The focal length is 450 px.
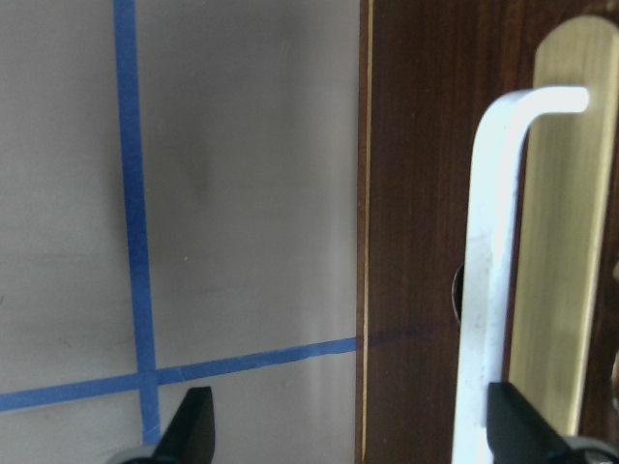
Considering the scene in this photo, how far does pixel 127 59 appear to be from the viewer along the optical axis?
0.227 meters

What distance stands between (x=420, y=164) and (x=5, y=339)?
0.230 meters

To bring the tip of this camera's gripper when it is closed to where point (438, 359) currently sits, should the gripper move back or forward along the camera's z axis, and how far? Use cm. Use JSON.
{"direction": "forward", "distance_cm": 6.8}

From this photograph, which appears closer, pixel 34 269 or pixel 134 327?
pixel 34 269

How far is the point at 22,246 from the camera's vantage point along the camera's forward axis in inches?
8.83

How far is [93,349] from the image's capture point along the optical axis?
246 millimetres

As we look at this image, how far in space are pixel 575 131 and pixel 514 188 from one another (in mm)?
28

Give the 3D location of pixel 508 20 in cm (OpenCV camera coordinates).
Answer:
(7.3, -7.9, 16.6)

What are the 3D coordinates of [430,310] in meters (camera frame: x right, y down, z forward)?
(0.061, 0.039, 0.230)

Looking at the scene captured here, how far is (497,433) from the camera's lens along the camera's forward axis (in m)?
0.137

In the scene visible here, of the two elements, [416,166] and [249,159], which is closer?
[416,166]

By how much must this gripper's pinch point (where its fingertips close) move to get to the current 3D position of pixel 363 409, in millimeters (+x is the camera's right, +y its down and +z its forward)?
(23, 63, 147)

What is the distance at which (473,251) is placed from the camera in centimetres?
14.0

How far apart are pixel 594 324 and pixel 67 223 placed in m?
0.234

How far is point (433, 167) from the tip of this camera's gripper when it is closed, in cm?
11.6

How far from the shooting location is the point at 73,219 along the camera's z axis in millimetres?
231

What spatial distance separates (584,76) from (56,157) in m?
0.227

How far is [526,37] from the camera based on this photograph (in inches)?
6.26

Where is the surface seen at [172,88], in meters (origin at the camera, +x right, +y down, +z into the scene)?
(-0.074, -0.077, 0.237)

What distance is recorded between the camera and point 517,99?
129 millimetres

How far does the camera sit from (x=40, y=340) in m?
0.235

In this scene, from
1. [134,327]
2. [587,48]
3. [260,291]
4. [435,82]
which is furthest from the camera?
[260,291]

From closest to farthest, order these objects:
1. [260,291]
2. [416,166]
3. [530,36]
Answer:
[530,36], [416,166], [260,291]

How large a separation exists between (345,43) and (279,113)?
0.196ft

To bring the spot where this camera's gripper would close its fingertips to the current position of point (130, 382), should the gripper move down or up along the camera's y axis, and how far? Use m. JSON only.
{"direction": "down", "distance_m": 0.028}

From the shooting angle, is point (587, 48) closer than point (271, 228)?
Yes

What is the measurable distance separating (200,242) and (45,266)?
79mm
